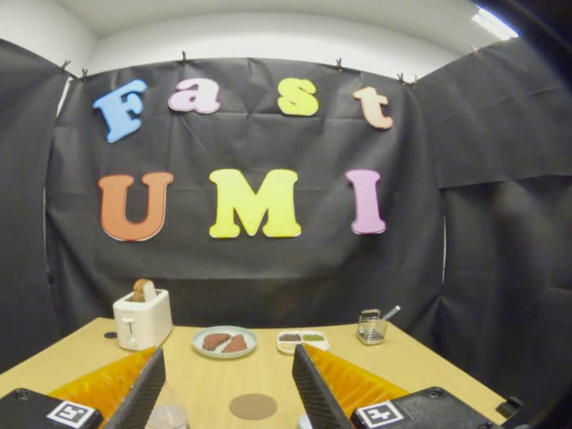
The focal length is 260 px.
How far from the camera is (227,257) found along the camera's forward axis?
3.123 ft

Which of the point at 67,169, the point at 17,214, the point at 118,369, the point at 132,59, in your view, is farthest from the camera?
the point at 132,59

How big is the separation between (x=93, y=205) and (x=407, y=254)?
4.499 feet

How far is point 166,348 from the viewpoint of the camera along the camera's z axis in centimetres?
63.7

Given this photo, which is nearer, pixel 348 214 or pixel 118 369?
pixel 118 369

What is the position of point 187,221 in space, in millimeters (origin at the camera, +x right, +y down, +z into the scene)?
(-373, 26, 946)

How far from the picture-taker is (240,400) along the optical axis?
40.1 cm

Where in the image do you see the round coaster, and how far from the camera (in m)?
(253, 407), 0.379 m

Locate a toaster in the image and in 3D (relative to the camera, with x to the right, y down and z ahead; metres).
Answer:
(143, 319), at (-0.377, 0.326, 0.576)

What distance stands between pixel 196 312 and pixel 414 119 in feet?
4.87

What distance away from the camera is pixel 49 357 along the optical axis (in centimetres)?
37.2

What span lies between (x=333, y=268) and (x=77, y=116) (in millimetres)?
1424

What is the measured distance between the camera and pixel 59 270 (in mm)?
771

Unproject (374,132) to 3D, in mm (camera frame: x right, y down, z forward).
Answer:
(438, -449, 1135)

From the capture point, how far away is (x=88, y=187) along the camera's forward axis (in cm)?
87.9

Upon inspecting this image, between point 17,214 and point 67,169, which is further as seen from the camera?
point 67,169

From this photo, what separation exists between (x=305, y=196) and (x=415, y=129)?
0.76 m

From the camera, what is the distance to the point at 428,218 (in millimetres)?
1100

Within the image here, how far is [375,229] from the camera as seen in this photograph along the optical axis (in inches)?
41.15
